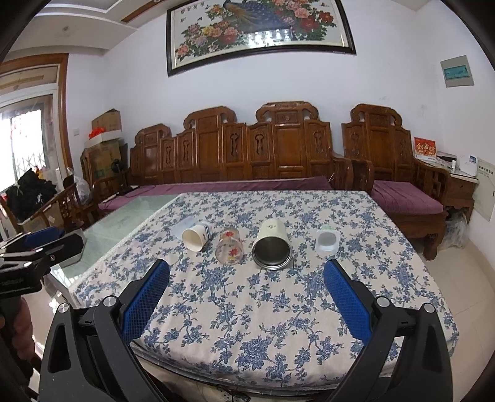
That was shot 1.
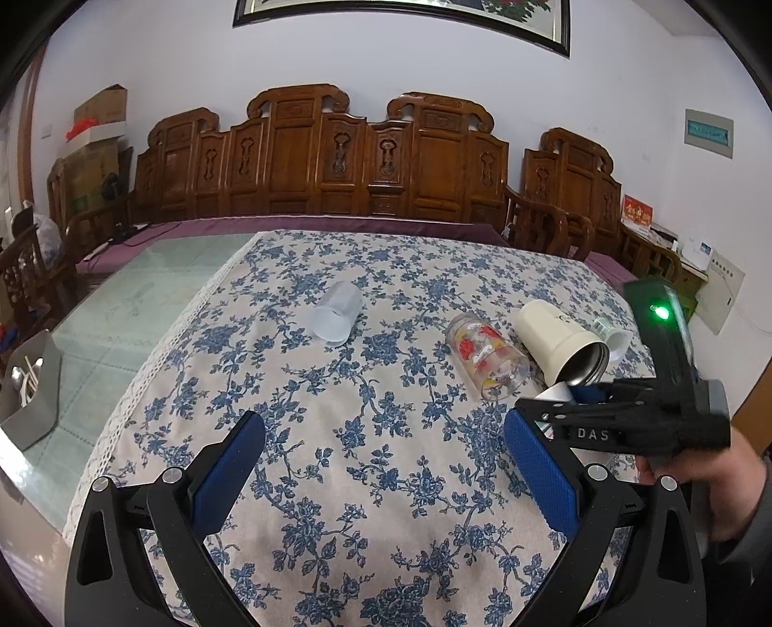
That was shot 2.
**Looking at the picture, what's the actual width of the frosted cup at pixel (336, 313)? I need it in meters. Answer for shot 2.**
~0.052 metres

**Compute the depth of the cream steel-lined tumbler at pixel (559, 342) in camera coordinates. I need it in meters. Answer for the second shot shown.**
~0.307 metres

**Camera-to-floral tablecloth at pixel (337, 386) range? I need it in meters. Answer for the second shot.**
~0.325 metres

